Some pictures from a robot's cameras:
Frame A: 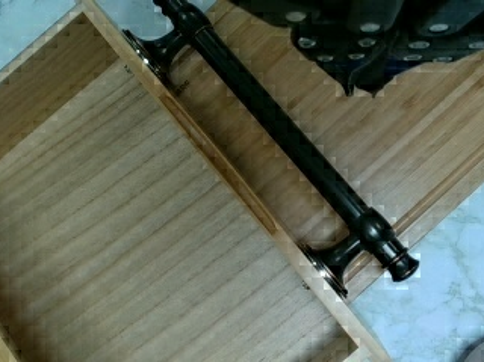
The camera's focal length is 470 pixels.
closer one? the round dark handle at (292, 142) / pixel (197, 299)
The round dark handle at (292, 142)

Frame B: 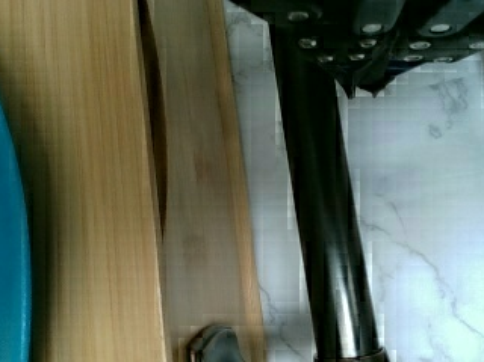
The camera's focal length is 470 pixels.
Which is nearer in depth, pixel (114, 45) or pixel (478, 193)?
Pixel (114, 45)

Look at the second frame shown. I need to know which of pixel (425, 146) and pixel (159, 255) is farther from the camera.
Pixel (425, 146)

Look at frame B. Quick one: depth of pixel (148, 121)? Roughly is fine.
134mm

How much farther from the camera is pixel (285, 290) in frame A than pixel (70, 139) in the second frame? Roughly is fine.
282mm

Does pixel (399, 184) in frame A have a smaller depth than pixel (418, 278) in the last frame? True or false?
False

